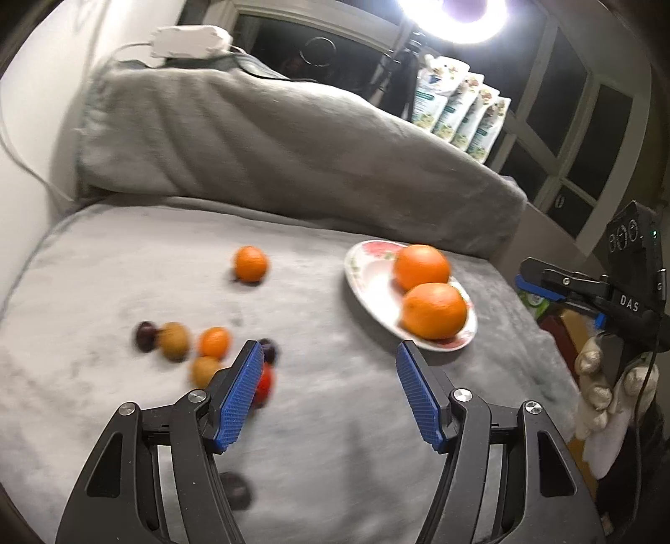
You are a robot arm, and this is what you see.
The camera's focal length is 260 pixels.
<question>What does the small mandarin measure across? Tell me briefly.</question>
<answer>My estimate is 3.5 cm.</answer>
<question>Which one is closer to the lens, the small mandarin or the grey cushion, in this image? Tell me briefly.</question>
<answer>Should be the small mandarin.</answer>
